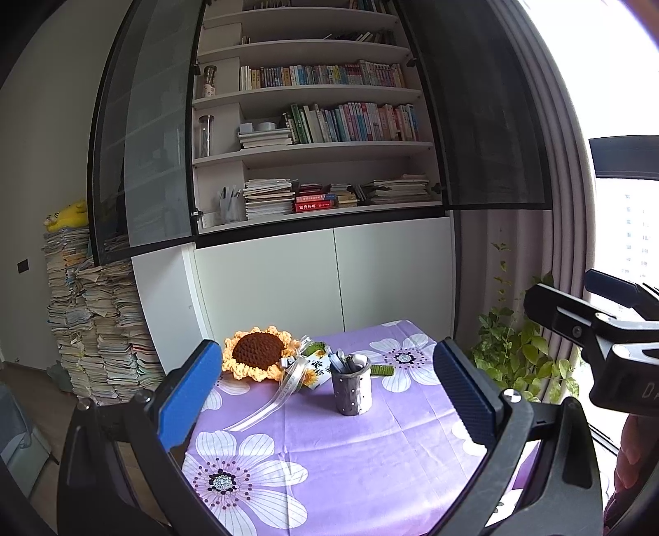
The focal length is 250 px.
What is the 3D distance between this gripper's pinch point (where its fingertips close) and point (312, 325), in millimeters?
849

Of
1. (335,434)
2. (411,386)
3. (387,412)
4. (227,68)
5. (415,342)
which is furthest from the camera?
(227,68)

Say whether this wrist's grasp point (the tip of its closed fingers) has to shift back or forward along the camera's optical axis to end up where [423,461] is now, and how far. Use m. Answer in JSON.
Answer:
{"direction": "forward", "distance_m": 0.145}

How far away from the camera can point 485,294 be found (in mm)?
925

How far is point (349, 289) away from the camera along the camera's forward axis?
0.96m

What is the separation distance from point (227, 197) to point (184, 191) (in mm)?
170

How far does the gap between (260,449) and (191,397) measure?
362 millimetres

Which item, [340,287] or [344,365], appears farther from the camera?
[340,287]

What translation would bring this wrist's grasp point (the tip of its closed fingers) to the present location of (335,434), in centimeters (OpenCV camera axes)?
(0.9, 24.5, 23.2)

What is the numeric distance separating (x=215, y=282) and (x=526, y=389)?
1.15 m

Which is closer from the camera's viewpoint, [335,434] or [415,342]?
[335,434]

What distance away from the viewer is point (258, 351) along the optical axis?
55.1 cm

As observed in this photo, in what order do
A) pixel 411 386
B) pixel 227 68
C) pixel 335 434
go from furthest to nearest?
pixel 227 68 > pixel 411 386 > pixel 335 434

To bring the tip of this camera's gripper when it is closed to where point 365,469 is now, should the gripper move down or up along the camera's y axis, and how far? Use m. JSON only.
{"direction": "down", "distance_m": 0.258}

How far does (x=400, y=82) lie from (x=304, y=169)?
27.12 inches

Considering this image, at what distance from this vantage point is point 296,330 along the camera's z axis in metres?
0.95

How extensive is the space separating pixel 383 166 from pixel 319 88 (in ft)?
1.76

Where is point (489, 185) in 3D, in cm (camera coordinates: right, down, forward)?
(56.8, -30.1, 74.2)

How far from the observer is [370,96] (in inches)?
36.71

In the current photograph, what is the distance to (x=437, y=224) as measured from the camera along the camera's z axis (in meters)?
0.99

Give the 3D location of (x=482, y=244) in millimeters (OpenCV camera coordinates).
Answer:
(630, -102, 911)

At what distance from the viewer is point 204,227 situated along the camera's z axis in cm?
88.9

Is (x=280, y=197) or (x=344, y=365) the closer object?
(x=344, y=365)

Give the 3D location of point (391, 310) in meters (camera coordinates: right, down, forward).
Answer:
(0.248, 0.168, 1.014)

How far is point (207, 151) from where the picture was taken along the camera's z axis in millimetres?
808

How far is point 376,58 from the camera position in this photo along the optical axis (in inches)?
36.56

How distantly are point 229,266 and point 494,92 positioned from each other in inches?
44.93
